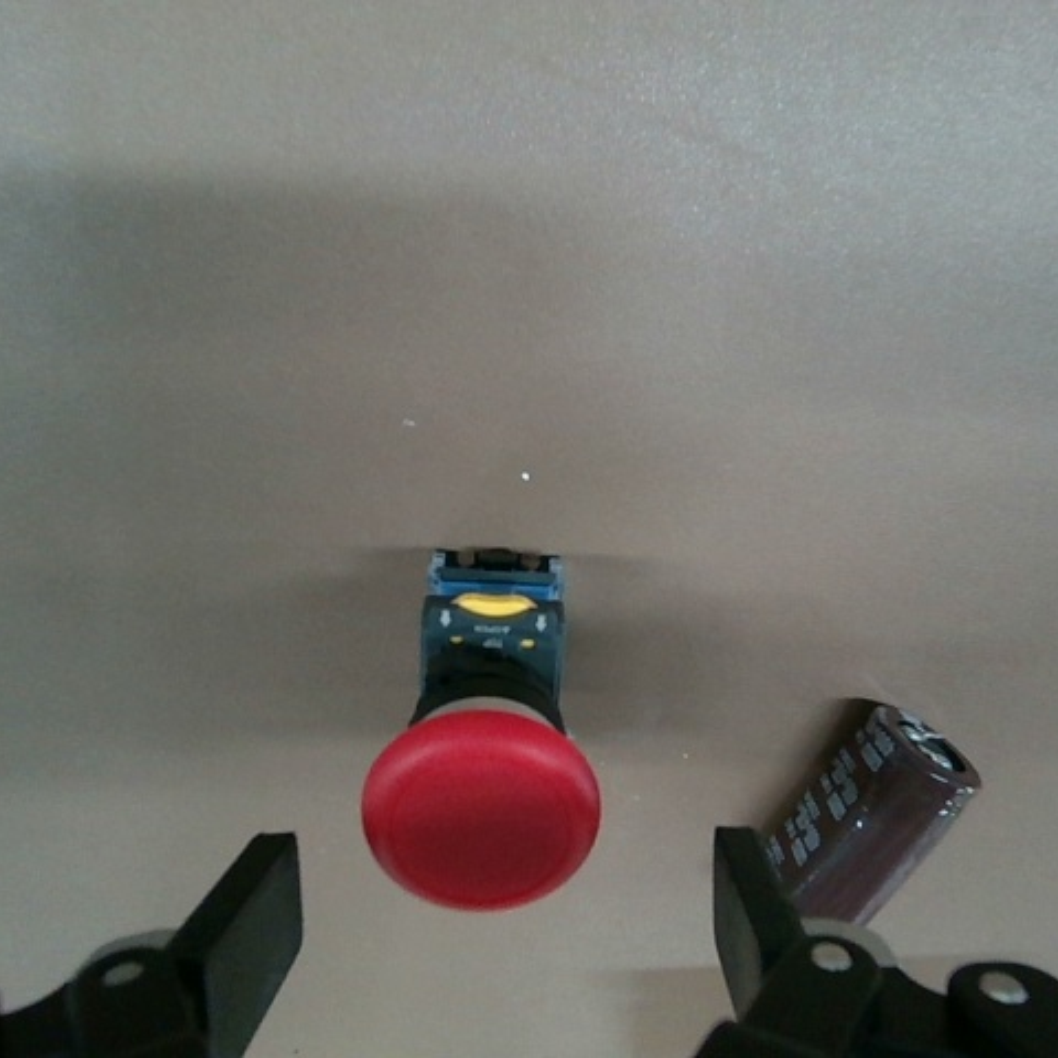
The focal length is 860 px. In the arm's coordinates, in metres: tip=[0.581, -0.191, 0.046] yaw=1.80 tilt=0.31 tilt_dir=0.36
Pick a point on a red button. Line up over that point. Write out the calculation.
Red button: at (481, 805)
Going straight down, the gripper lands at: (511, 695)
Offset right in the image ≈ -0.002 m
Offset up in the image ≈ 0.029 m, after correcting for the viewing angle (in raw pixels, the point is below the landing spot)
Image right, in the arm's axes = (cos(yaw), sin(yaw)) = (cos(1.80), sin(1.80)) = (-0.227, 0.974)
Image up, in the arm's axes = (-sin(yaw), cos(yaw)) = (-0.974, -0.227)
Move = offset right · image right + offset up · image up = -0.002 · (-0.227, 0.974) + 0.029 · (-0.974, -0.227) = (-0.028, -0.009) m
Goal = tip + move = (0.581, -0.191) + (-0.028, -0.009) = (0.553, -0.200) m
Distance to move = √((-0.028)² + (-0.009)²) = 0.029 m
Lined up before moving (within 0.02 m)? 0.029 ≥ 0.02, so no
